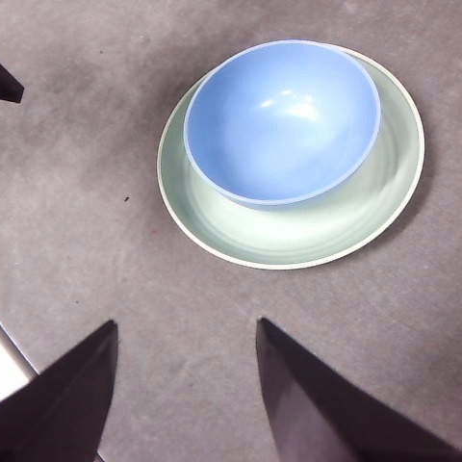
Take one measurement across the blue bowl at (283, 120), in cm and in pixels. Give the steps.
Physical size ≈ 13.5 cm
Opposite edges: (194, 166), (370, 78)
Size in the image = √((370 - 194)² + (166 - 78)²) = 197 px
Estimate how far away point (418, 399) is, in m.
0.272
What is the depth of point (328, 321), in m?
0.304
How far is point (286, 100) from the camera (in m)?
0.357
